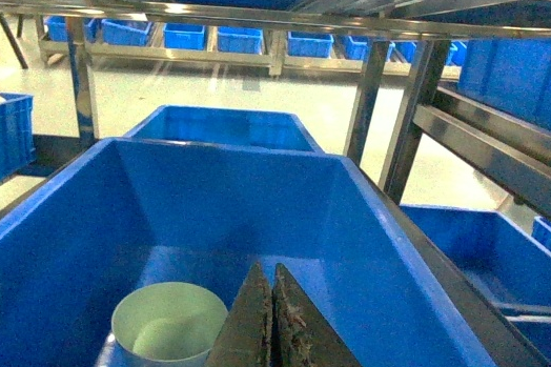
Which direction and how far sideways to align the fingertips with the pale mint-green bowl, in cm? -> left 8.3 cm
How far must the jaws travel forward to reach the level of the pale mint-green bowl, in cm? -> 26.5 cm
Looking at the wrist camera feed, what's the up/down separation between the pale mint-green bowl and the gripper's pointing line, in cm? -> down 32.1 cm
